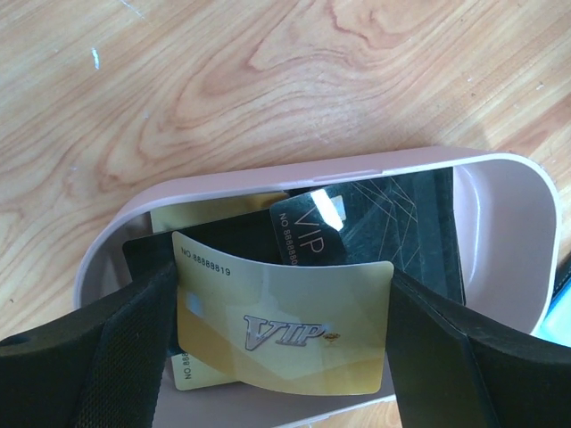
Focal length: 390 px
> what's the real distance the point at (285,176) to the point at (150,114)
61 millimetres.
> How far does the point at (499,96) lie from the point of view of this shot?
187 millimetres.
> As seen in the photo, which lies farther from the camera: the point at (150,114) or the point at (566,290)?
The point at (566,290).
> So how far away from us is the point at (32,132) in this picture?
144 millimetres.
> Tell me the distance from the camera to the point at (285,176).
137 millimetres.
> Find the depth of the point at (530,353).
61 millimetres.
